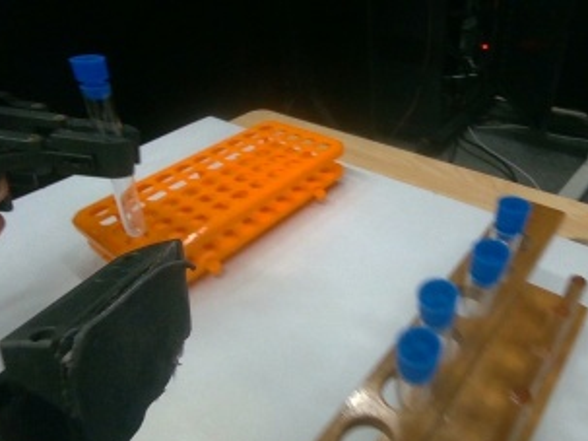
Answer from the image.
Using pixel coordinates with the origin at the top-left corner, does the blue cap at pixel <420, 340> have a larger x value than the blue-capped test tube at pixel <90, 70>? Yes.
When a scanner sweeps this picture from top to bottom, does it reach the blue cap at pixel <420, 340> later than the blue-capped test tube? Yes.
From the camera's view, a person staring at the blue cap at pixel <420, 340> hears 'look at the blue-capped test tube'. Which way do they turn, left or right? Left.
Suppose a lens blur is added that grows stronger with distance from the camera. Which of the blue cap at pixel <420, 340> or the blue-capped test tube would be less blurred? The blue cap.
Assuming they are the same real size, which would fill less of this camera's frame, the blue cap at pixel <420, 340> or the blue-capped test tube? The blue-capped test tube.
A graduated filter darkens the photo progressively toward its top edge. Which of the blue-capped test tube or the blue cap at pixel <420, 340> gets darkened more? The blue-capped test tube.
